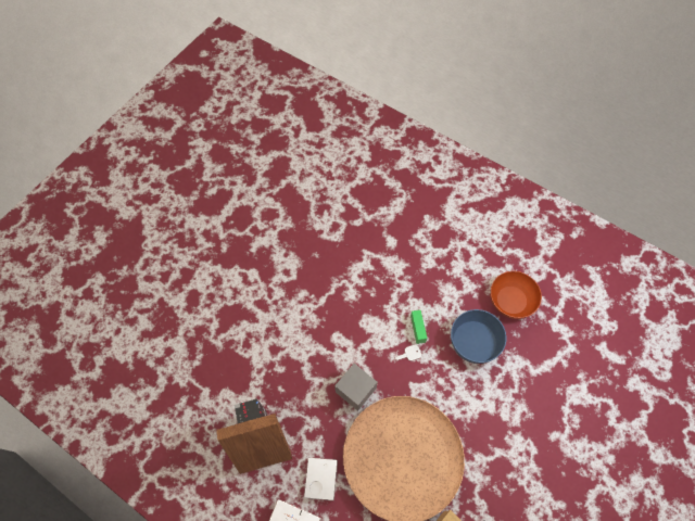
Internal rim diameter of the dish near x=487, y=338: 10 cm
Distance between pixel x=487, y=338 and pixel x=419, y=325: 14 cm
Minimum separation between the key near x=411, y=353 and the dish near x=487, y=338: 6 cm
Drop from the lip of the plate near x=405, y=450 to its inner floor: 2 cm
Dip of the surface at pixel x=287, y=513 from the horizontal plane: 0°
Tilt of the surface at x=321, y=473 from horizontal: 0°
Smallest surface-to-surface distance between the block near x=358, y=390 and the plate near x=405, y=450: 1 cm
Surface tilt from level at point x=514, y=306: 0°
